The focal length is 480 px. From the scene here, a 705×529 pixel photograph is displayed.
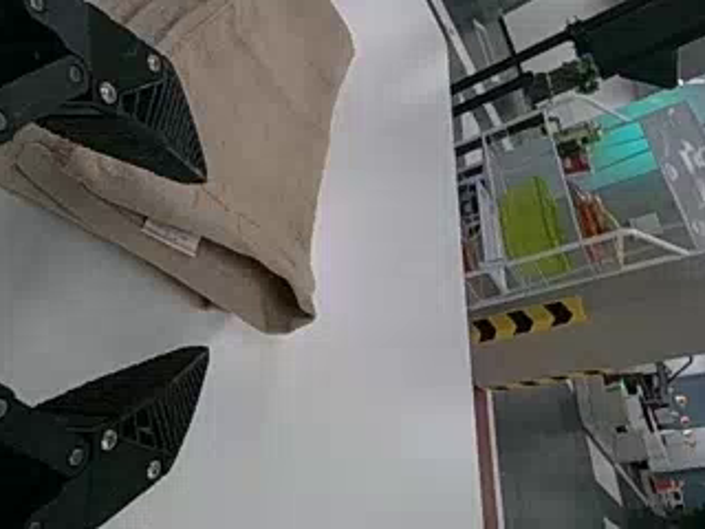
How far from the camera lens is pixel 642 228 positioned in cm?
220.2

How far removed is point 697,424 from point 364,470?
1061.3 cm

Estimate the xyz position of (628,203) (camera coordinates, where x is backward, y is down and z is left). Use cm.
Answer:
(-231.4, -30.6, -139.4)

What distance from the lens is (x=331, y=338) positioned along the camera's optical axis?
0.390 m

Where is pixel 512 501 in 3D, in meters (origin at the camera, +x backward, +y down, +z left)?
(-3.013, 1.527, -1.032)

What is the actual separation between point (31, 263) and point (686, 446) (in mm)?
10944

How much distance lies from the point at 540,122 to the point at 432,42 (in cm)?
131.3

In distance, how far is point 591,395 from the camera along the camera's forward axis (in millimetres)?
6201

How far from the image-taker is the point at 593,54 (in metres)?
2.083

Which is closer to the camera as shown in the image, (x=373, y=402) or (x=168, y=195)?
(x=168, y=195)

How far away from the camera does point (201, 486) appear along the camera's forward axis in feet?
0.835

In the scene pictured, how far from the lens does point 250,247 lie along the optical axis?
0.284m

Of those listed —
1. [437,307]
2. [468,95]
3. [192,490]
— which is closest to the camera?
[192,490]

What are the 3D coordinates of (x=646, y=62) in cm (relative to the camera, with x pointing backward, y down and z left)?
(-204.7, -90.6, -132.1)

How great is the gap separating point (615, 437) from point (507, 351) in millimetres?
5657

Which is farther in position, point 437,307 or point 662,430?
point 662,430

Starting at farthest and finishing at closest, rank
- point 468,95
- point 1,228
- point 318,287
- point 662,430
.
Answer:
1. point 662,430
2. point 468,95
3. point 318,287
4. point 1,228

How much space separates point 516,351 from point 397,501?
237.0cm

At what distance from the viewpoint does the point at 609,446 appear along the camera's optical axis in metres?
6.688

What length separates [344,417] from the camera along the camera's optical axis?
0.375 metres

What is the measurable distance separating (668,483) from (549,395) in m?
6.019

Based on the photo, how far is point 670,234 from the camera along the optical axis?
6.837 feet
